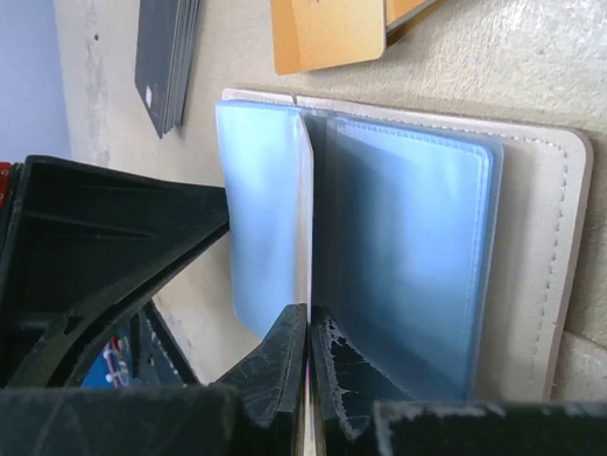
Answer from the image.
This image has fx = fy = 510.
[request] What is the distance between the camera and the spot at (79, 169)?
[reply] approximately 19.9 centimetres
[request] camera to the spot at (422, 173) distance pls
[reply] approximately 11.9 centimetres
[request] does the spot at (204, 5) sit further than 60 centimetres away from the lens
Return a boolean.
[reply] false
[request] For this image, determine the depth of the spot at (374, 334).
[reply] approximately 14.7 centimetres
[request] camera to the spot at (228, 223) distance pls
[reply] approximately 21.5 centimetres
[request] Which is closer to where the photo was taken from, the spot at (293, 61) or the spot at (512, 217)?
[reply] the spot at (512, 217)
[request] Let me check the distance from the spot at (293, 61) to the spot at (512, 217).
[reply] approximately 8.3 centimetres
